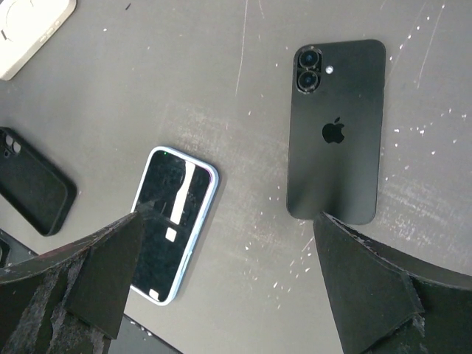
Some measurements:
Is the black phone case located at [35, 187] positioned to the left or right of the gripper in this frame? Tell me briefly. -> Left, as far as I can tell.
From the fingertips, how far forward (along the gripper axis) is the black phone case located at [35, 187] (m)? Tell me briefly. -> Approximately 0.140 m.
